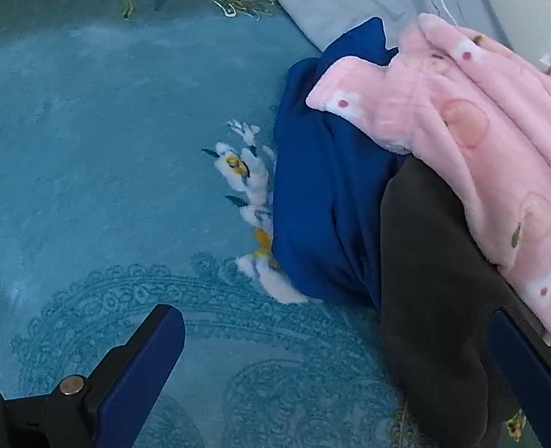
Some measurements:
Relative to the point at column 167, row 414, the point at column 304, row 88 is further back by 19.0 cm.
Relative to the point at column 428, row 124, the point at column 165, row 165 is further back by 6.4 cm.
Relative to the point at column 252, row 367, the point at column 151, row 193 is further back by 4.0 cm.
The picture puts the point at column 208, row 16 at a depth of 41.8 cm.
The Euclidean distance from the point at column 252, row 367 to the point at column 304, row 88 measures 29.4 cm.
